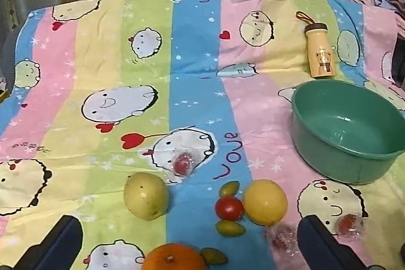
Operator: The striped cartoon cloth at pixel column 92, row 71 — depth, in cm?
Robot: About 59.6 cm from the camera.
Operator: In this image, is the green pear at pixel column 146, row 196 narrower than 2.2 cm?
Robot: No.
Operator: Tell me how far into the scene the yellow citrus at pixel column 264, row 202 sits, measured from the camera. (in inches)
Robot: Its depth is about 10.9 in.
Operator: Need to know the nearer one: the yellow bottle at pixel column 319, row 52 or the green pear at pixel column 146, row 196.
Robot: The green pear, by the look of it.
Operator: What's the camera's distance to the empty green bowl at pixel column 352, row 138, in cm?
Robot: Approximately 40.3 cm.
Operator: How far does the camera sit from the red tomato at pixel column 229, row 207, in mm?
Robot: It's 295 mm away.
